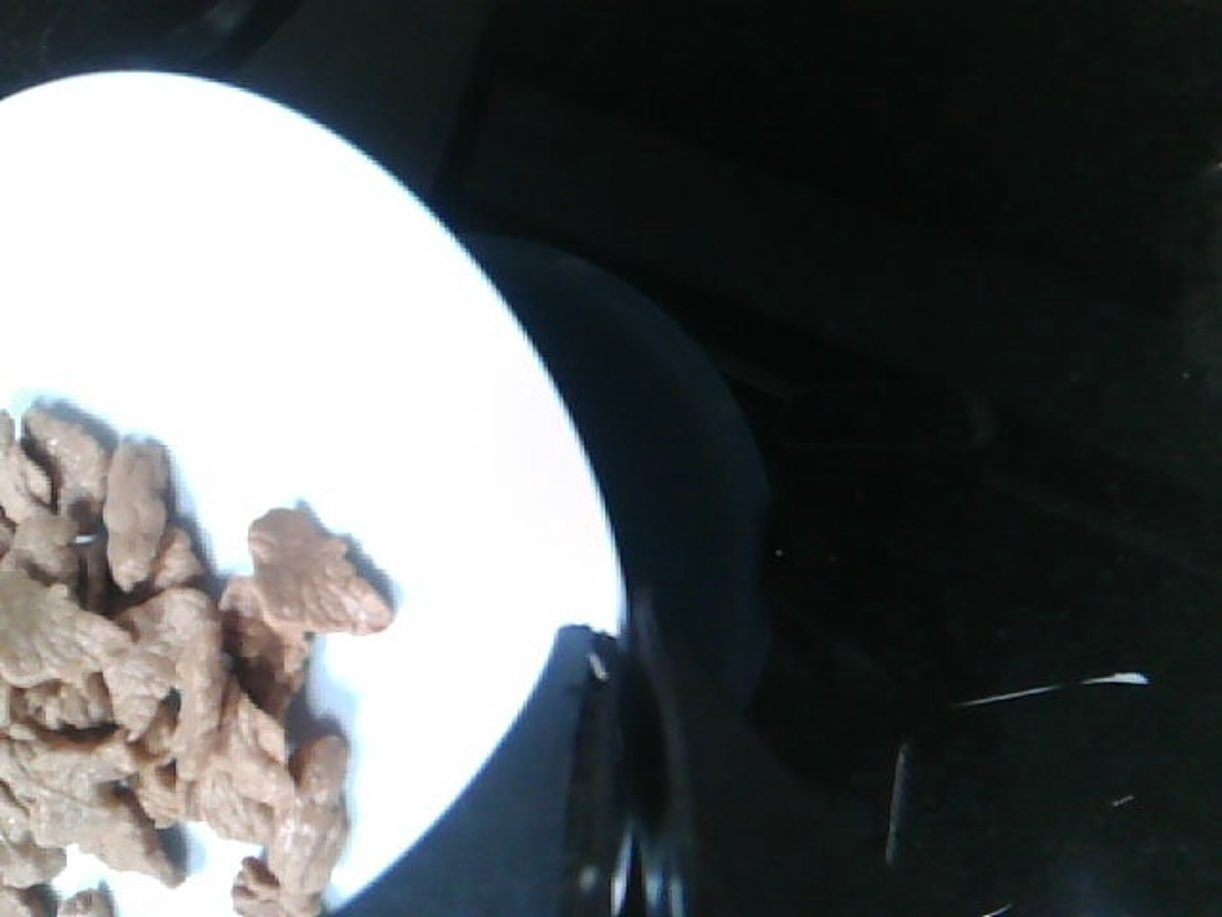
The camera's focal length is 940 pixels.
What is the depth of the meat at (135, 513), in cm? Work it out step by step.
Physical size: about 2.6 cm
Opposite edges: (131, 591), (139, 442)
Size in pixels = sqrt((139 - 131)^2 + (591 - 442)^2) = 149 px
Distance = focal length * physical size / size in pixels = 940 * 2.6 / 149 = 16.4 cm
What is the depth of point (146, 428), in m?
0.17
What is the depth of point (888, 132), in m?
0.18
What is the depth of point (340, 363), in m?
0.15
